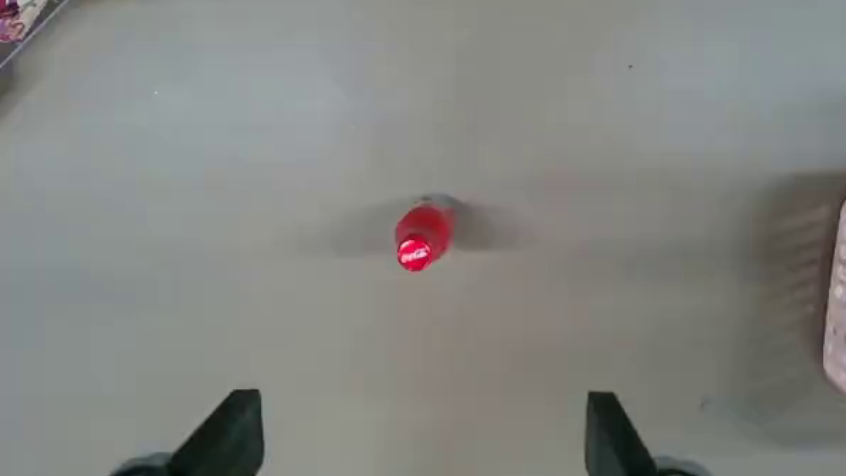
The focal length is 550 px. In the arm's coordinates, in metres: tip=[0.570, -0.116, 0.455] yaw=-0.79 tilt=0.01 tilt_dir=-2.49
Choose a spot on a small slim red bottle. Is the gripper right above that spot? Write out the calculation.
Small slim red bottle: at (423, 230)
Spot straight below the gripper: (456, 209)
Error right in the picture ~ -0.025 m
Error up in the picture ~ -0.002 m
Picture right, in the arm's axes = (cos(yaw), sin(yaw)) = (cos(-0.79), sin(-0.79)) = (0.704, -0.710)
Picture up, in the arm's axes = (-sin(yaw), cos(yaw)) = (0.710, 0.704)
Move = error right * picture right + error up * picture up = -0.025 * (0.704, -0.710) + (-0.002) * (0.710, 0.704) = (-0.019, 0.016) m
Target = tip + move = (0.570, -0.116) + (-0.019, 0.016) = (0.551, -0.100) m
Distance to move = sqrt((-0.019)**2 + 0.016**2) = 0.025 m
Lined up (within 0.02 m)? 0.025 >= 0.02, so no
